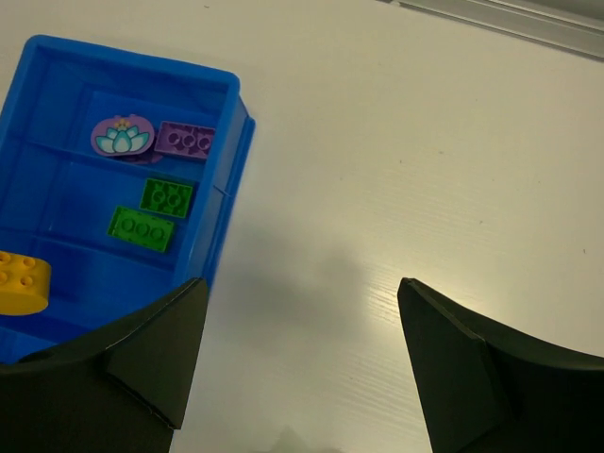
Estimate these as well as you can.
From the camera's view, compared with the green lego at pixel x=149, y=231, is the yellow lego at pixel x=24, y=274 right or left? Left.
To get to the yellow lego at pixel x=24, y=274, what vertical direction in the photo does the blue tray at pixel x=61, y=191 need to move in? Down.
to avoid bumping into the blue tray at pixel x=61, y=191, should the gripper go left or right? Right.
